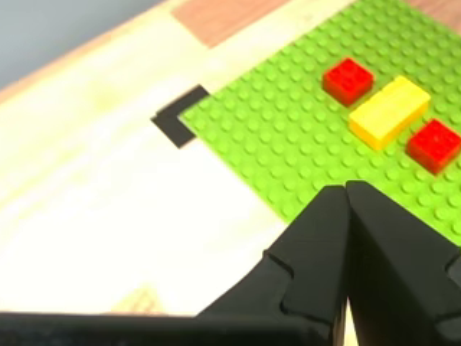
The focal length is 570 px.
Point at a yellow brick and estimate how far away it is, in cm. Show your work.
Pixel: (402, 103)
Edges: (374, 94), (404, 128)
Span in pixels = sqrt((404 - 374)^2 + (128 - 94)^2) = 45 px
Real span ≈ 3.8 cm
Depth = focal length * real span / span in pixels = 570 * 3.8 / 45 = 48.1 cm
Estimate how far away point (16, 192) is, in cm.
45.0
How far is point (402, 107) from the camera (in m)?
0.470
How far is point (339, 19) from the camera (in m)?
0.568
